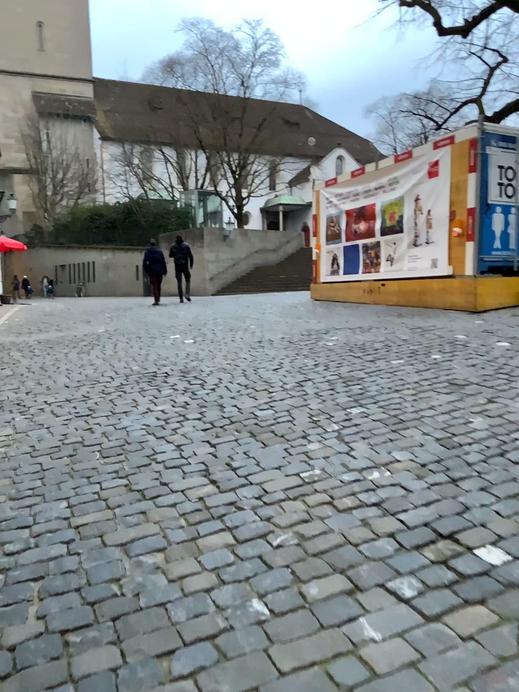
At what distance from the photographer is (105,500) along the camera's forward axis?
2938mm

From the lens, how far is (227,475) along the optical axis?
3.19 m

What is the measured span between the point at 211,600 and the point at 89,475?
1.44 metres

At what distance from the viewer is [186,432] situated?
3979 mm

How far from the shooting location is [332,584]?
2.17 m

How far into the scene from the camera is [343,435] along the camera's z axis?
3730mm

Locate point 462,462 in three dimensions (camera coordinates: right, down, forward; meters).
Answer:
(1.14, 0.69, 3.20)

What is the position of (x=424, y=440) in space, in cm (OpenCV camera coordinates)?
(103, 63, 355)

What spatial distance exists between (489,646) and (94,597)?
54.0 inches

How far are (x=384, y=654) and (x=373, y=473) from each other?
1.38m

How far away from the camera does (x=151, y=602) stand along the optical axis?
2086mm

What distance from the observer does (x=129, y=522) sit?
269 cm

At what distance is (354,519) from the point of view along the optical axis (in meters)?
2.64

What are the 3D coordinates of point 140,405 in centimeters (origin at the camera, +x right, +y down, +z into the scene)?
(-96, 55, 467)

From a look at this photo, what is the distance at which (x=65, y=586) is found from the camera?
7.23 feet

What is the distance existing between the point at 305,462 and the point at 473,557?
1200mm

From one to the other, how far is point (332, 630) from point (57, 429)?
2.84 metres
